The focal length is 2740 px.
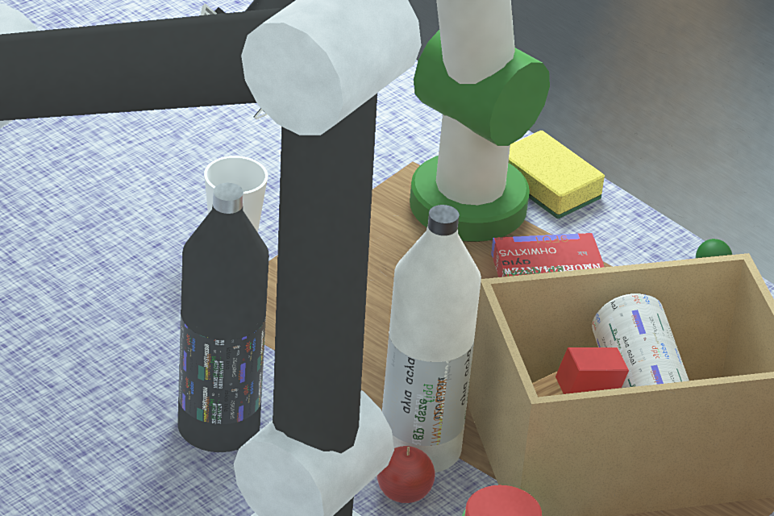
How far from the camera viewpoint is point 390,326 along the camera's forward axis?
2.802 meters

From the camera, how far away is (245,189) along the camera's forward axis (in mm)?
3139

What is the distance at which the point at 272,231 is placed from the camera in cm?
318.7

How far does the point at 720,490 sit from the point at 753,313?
0.196 m

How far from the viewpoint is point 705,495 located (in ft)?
9.384

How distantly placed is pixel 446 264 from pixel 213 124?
2.286ft

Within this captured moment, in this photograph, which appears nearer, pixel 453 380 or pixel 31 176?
pixel 453 380

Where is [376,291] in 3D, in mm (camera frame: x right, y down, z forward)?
(-12, 38, 3113)

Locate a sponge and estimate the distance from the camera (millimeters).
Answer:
[555, 174], 3253 millimeters

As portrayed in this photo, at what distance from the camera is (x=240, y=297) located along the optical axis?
2.758m

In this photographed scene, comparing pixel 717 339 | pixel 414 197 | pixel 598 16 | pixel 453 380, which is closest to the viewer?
pixel 453 380

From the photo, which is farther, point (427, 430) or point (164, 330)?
point (164, 330)

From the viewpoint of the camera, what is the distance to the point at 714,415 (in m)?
2.790

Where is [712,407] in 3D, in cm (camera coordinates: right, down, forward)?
(33.1, 15.2, 278.1)

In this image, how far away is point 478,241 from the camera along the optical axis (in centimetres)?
319.5

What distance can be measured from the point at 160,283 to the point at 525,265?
0.417 metres

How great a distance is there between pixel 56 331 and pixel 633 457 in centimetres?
66.7

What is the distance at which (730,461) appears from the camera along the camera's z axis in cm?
283.7

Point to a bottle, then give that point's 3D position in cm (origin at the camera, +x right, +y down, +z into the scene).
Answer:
[432,341], at (4.6, 8.4, 276.6)
